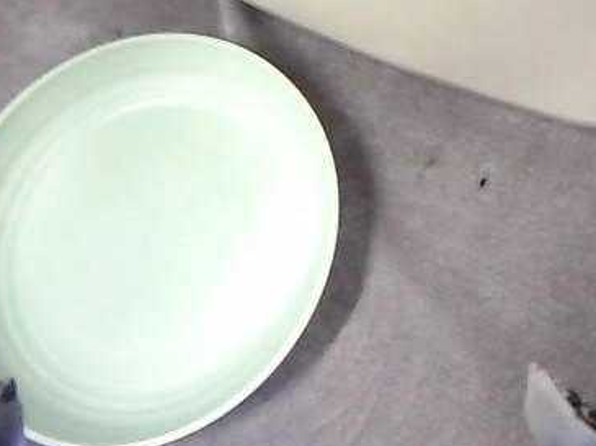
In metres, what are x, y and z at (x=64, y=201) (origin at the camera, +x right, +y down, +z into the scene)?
(-0.116, -0.011, 0.366)

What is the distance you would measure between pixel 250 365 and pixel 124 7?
22.1cm

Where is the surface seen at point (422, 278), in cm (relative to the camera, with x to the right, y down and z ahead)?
(5.3, 2.4, 31.6)

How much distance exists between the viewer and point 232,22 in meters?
0.389

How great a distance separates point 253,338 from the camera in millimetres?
316

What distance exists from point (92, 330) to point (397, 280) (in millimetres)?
143

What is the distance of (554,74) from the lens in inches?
11.04

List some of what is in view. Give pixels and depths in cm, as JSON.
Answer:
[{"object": "plate", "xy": [141, 240], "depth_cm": 34.9}]

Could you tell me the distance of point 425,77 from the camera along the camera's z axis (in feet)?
1.143

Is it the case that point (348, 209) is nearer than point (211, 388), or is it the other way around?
point (211, 388)

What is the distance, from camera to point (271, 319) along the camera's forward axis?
12.49 inches

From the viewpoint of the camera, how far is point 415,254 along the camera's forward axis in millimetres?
320

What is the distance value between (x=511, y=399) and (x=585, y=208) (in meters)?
0.085

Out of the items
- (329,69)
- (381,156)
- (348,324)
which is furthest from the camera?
(329,69)

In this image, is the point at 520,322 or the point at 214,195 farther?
the point at 214,195

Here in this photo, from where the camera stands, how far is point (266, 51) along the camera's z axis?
37.7cm

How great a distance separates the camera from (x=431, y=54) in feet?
1.018

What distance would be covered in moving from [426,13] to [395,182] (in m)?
0.079
